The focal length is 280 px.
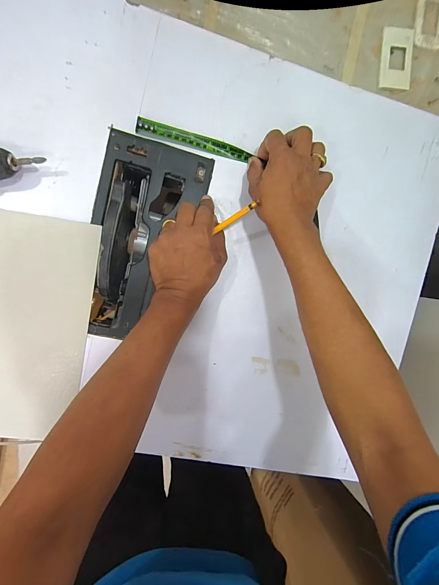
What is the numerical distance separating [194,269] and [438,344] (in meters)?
0.45

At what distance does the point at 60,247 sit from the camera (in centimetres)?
38.1

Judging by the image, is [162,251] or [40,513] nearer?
[40,513]

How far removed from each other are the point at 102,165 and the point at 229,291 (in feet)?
0.81

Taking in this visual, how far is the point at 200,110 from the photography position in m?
0.39

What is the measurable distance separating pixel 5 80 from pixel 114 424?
0.43 m

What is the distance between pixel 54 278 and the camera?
1.272ft

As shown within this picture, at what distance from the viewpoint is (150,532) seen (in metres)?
0.48

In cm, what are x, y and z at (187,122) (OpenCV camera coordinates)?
(-4.4, -23.4, 38.9)

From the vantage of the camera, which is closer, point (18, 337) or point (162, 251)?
point (162, 251)

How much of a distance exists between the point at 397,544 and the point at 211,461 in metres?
0.28

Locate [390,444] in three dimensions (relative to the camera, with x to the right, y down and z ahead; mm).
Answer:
(155, 139, 256)

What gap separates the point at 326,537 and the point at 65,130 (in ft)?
3.18

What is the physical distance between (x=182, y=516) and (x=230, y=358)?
1.004 ft

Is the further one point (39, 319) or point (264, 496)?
point (264, 496)

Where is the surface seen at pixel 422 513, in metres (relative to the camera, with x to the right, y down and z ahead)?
(0.153, 0.167, 0.212)

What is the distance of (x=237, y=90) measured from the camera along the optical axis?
39.9 cm

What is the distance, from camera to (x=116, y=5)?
0.36m

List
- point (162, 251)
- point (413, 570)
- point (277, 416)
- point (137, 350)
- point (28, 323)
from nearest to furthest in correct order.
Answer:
point (413, 570) < point (137, 350) < point (162, 251) < point (28, 323) < point (277, 416)

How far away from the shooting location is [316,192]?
0.35m

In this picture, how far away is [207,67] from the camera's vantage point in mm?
387

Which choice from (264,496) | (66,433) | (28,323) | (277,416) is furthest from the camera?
(264,496)

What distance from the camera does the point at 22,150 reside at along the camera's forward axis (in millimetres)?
368
